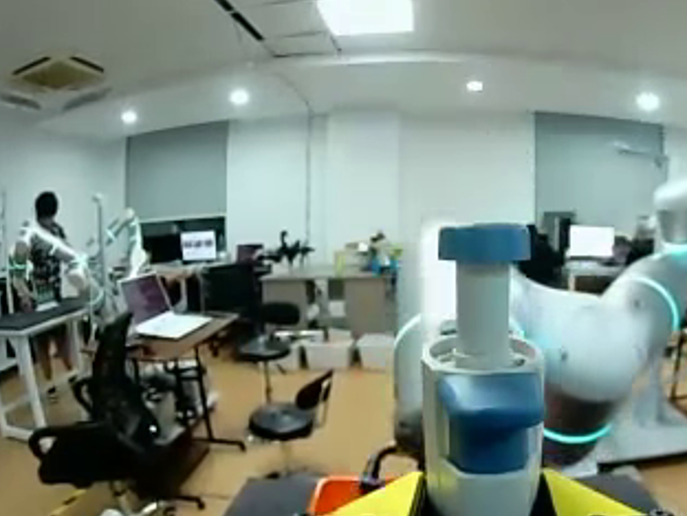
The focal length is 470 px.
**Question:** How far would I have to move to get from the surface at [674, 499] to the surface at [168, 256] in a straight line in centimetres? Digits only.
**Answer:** 586

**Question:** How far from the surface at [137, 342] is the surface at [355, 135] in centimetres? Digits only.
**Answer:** 389

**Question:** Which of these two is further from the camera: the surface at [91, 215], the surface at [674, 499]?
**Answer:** surface at [91, 215]

